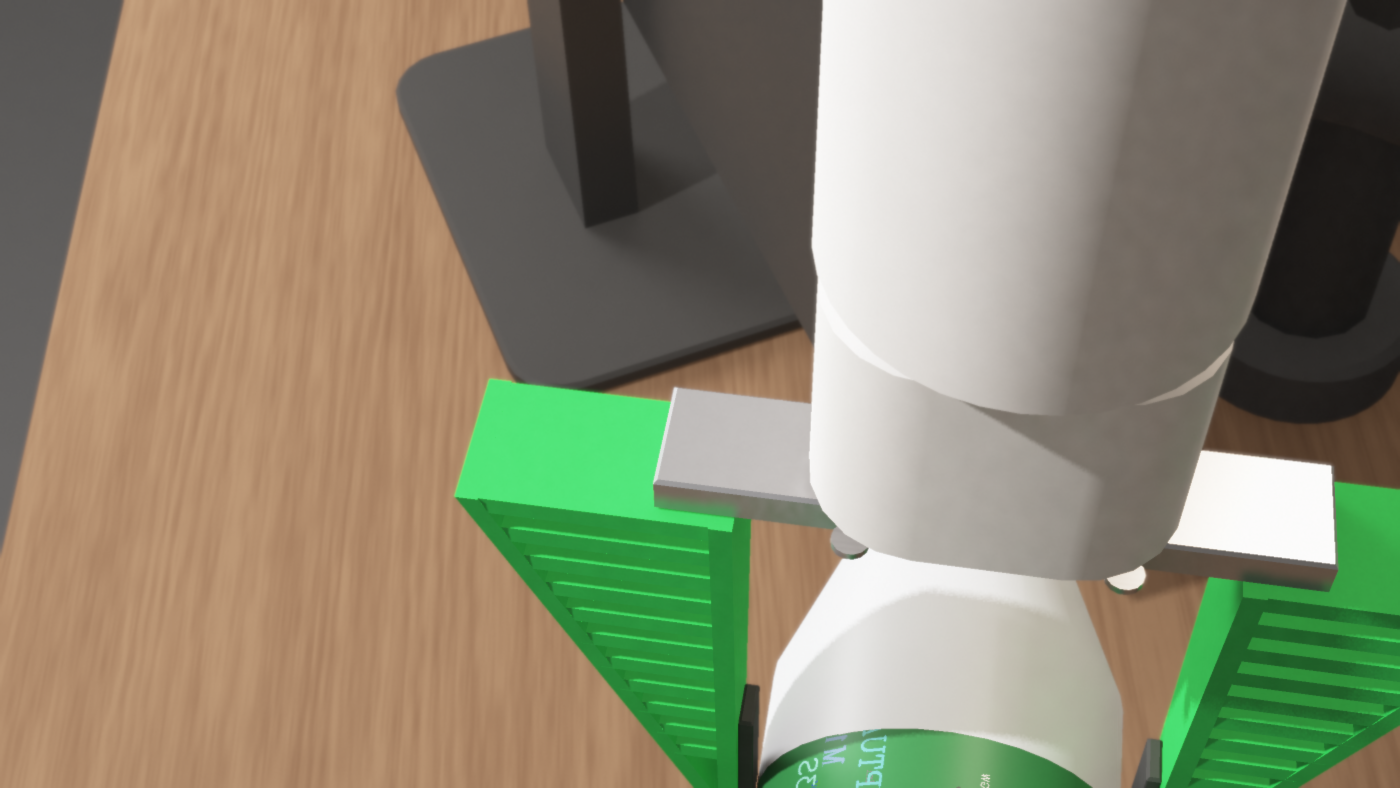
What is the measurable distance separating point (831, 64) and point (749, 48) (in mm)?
448

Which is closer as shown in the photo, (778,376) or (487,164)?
(778,376)

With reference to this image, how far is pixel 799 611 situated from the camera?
0.757 m

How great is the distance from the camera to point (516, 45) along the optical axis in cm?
94.6

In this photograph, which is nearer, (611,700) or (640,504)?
(640,504)

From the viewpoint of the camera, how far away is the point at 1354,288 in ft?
2.513

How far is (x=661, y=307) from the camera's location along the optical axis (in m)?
0.841

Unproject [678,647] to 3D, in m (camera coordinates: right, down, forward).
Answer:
(-0.003, 0.037, 0.286)

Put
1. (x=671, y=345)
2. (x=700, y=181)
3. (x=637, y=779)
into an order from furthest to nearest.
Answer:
(x=700, y=181) → (x=671, y=345) → (x=637, y=779)

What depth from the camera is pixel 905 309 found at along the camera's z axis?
20.2 cm

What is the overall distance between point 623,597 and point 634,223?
60.4cm

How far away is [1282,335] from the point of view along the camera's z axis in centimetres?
78.8

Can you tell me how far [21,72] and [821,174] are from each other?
179.0cm

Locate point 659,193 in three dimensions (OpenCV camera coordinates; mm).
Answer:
(-18, -89, 883)

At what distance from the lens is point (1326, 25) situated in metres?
0.177

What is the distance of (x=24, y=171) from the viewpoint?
1.773 m

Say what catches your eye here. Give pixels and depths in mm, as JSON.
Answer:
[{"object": "monitor", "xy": [609, 227], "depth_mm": 871}]
